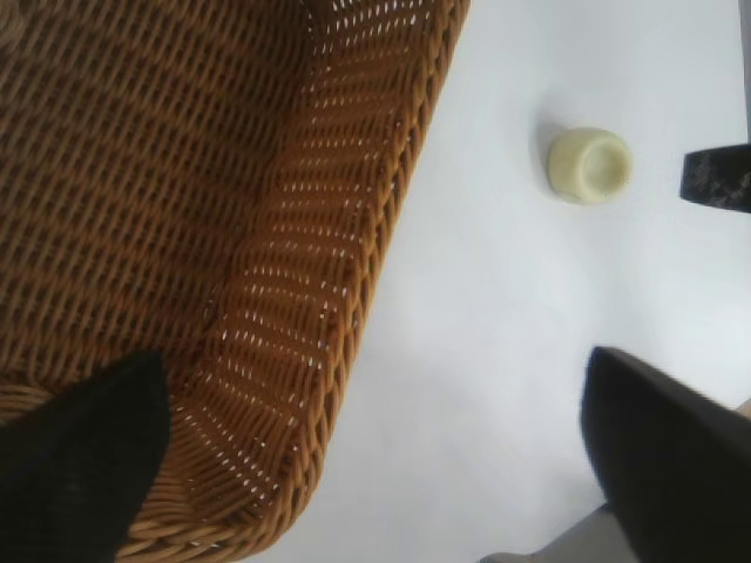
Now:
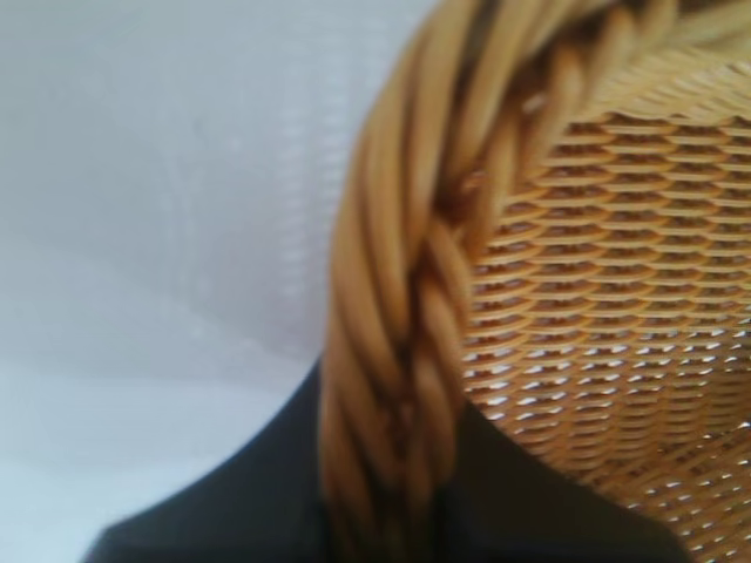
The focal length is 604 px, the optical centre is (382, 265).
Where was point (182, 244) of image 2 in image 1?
out of view
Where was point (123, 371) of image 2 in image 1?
out of view
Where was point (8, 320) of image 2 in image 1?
out of view
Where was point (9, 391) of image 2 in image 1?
out of view
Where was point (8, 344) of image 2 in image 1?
out of view
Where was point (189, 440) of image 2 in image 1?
out of view
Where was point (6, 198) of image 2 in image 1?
out of view
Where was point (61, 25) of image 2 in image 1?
out of view
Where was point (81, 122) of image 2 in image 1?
out of view
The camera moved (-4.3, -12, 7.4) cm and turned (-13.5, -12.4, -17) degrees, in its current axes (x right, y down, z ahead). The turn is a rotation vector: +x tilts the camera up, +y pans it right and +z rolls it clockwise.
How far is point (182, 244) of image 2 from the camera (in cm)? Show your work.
Match in image 1: out of view, so can't triangulate
Depth ≈ 18.0 cm
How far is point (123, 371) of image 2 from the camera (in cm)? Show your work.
Match in image 1: out of view, so can't triangulate
Depth ≈ 18.7 cm
